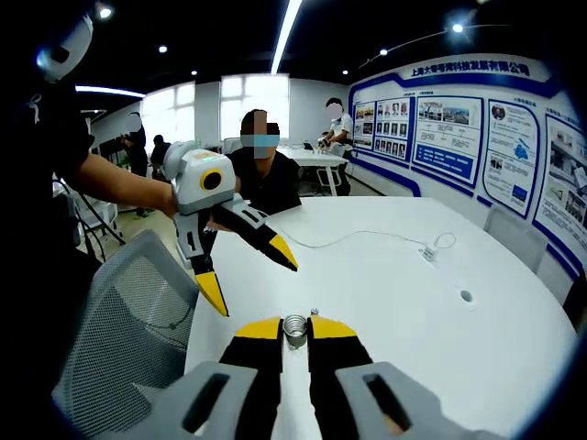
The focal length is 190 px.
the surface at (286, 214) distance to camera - 70cm.
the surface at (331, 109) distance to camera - 239cm.
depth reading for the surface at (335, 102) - 226cm.
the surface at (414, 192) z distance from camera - 255cm.
